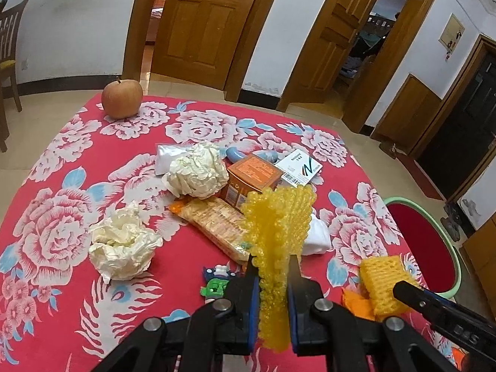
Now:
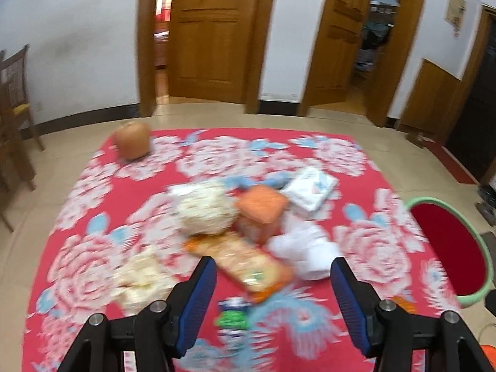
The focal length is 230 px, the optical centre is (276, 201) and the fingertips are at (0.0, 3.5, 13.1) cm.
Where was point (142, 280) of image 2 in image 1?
[123, 237]
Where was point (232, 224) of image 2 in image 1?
[220, 191]
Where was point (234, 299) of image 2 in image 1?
[222, 267]
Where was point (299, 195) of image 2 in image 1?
[288, 174]
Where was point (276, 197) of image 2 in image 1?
[271, 169]
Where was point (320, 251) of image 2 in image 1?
[313, 225]
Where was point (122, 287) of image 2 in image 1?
[100, 243]
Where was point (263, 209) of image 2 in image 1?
[256, 178]
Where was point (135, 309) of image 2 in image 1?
[113, 268]
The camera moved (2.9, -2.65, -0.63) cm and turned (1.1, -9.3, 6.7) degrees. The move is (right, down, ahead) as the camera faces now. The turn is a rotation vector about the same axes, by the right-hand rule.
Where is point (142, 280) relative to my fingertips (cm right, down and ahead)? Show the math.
Same point in image 1: (123, 237)
Lens distortion: too large to triangulate
Depth by eye ≈ 16.3 cm
Right of the camera ≈ -11.4 cm
Down from the camera ≈ 6.7 cm
From the fingertips = (right, down, depth) - fingertips = (-11.4, 6.7, 16.3) - (0.0, 3.5, 13.1) = (-11.4, 3.2, 3.2) cm
If I closed now, would that point be between the fingertips? no
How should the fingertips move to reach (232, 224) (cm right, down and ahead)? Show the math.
Same point in image 1: (220, 191)
Lens distortion: small
With the camera's turn undone = (220, 191) rotated by (-1.1, 9.3, -6.7) degrees = (258, 200)
Shift in x = 258 - 232 = 26 px
Pixels from centre = 258 - 276 = -18 px
Depth = (focal length × move right - pixels from centre × move ahead) / shift = (230 × 2.9 - (-18) × (-0.63)) / 26 = (667 - 11.34) / 26 = 655.66 / 26 = 25.2 cm
Right of the camera = (x - centre x) × depth / focal length = (232 - 276) × 25.2 / 230 = -4.8 cm
Down from the camera = (y - centre y) × depth / focal length = (224 - 201) × 25.2 / 230 = 2.5 cm
From the fingertips = (right, down, depth) - fingertips = (-4.8, 2.5, 25.2) - (0.0, 3.5, 13.1) = (-4.8, -1.0, 12.1) cm
If I closed now, would that point be between the fingertips? no
